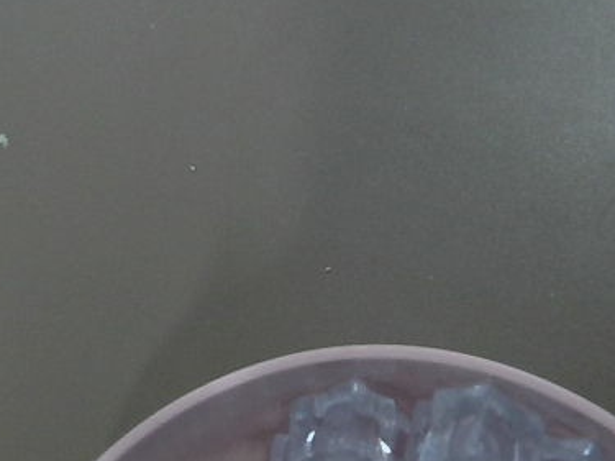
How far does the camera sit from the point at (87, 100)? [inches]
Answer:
Depth: 12.8in.
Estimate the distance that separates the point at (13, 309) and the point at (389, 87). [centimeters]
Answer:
My estimate is 17.5cm.
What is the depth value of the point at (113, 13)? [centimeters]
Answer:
The depth is 33.4cm.
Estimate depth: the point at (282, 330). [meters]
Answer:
Estimated at 0.290m.
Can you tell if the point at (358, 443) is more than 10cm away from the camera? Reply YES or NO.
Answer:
YES
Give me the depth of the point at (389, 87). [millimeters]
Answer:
I'd estimate 308mm.
